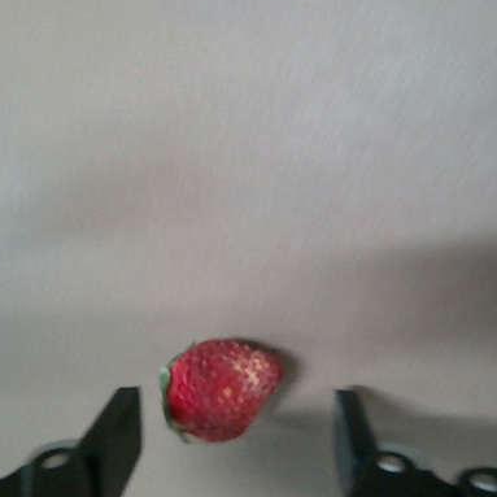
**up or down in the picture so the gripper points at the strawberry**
In the camera picture, the vertical way to aim at the strawberry is up.

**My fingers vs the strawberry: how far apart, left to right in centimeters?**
Measured sideways from the fingers, the position of the strawberry is 0.6 cm left.

